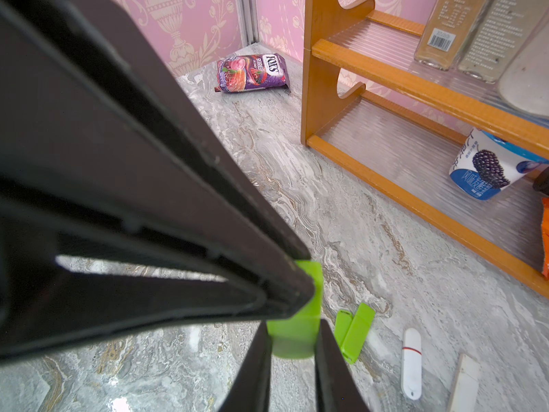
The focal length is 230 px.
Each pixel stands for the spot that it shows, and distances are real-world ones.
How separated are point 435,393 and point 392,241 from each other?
0.501 feet

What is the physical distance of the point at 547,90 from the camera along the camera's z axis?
0.578 ft

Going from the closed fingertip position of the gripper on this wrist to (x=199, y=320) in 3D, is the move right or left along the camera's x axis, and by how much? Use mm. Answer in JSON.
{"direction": "left", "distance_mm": 27}

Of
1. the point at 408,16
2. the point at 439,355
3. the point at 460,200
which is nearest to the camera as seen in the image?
the point at 439,355

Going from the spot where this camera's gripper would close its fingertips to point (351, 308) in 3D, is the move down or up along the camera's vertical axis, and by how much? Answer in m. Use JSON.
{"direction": "down", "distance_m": 0.062}

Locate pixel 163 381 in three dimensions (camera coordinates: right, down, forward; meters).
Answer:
(-0.110, 0.164, 0.243)

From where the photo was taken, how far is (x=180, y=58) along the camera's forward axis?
0.596 meters

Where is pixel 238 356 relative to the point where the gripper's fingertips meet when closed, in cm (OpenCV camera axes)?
(-4.5, 9.8, 15.3)

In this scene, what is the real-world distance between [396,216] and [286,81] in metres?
0.346

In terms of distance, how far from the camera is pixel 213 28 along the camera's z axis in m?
0.607

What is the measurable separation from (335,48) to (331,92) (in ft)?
0.343

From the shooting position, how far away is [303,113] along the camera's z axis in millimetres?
346

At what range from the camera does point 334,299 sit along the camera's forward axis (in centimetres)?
27.1

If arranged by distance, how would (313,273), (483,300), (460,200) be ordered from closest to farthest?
(313,273) → (483,300) → (460,200)

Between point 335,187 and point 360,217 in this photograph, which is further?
point 335,187

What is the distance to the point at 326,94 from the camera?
1.169 ft

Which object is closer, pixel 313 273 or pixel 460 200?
pixel 313 273

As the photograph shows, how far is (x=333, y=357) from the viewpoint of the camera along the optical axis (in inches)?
2.70

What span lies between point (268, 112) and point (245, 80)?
0.083 meters

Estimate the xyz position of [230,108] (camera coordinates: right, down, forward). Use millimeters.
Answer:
(-88, -186, 476)

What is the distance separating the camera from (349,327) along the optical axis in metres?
0.248

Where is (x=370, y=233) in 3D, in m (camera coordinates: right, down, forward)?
(0.134, 0.035, 0.312)

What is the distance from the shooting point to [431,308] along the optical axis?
0.257 m

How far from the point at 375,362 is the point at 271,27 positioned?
0.713 metres

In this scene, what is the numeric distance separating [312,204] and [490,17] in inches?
10.15

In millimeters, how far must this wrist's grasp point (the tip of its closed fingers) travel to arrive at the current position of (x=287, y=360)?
24
